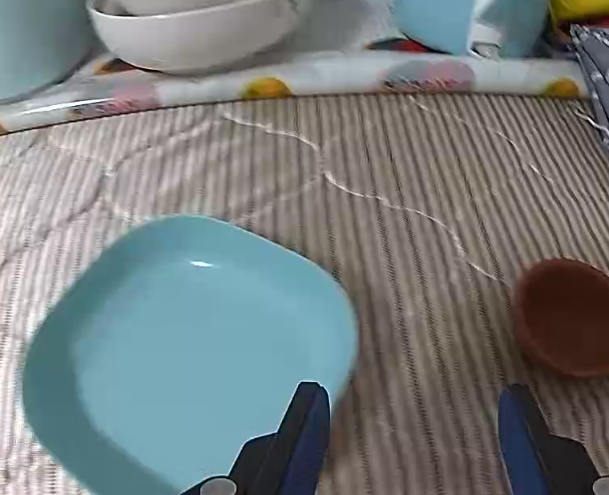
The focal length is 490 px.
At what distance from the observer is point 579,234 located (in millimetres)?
291

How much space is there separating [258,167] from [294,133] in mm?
43

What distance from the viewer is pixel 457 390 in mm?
232

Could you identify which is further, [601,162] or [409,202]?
[601,162]

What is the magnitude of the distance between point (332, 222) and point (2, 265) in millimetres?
225

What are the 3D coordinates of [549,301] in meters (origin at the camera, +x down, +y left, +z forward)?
(0.029, -0.133, 0.245)

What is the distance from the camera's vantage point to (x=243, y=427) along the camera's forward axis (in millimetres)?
217

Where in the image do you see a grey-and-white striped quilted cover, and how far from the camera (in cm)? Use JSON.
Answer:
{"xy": [405, 226], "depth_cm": 29.6}

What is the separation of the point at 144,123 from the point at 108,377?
209 millimetres

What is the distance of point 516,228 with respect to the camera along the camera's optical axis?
295mm

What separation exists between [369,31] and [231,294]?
31.3 cm

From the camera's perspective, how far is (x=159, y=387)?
0.226m

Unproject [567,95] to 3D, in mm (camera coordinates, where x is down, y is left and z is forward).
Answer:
(-138, -223, 371)

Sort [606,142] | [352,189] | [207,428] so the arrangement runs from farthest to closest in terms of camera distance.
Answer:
[606,142] → [352,189] → [207,428]

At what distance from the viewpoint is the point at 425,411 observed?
226 millimetres

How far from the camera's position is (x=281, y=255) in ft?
0.785

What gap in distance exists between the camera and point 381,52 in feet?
1.284

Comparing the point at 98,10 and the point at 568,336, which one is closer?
the point at 568,336
